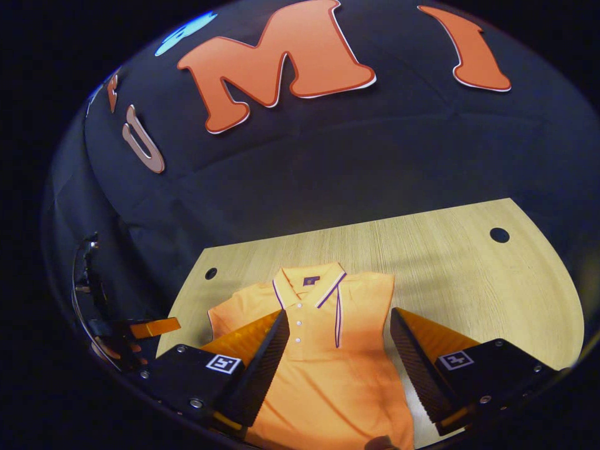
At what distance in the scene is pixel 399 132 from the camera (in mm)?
300

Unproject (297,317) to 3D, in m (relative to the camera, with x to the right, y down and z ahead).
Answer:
(-0.012, 0.208, 0.363)

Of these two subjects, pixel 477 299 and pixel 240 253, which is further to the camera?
pixel 240 253

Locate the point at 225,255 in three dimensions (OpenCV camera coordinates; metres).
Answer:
(-0.259, 0.115, 0.655)

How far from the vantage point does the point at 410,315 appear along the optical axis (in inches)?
4.44

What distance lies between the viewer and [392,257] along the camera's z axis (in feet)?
1.301

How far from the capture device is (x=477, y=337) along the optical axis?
170 mm

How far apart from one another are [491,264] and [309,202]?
0.453 m

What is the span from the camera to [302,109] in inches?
12.02

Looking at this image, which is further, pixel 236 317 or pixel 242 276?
pixel 242 276

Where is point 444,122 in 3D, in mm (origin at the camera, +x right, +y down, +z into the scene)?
(256, -224, 253)

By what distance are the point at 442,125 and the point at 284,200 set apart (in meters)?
0.406

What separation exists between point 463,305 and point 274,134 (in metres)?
0.504

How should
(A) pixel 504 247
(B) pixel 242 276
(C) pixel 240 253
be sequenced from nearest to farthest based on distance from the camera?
(A) pixel 504 247
(B) pixel 242 276
(C) pixel 240 253

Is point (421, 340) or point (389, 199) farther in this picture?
point (389, 199)

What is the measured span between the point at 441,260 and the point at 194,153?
24.56 inches

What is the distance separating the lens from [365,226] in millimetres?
514

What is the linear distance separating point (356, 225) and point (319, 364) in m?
0.402

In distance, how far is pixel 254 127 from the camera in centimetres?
34.9

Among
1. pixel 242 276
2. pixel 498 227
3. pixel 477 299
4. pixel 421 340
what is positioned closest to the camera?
pixel 421 340

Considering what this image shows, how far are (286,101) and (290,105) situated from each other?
1.3cm

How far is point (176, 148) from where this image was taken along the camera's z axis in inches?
15.82

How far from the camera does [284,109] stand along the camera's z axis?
0.311 metres
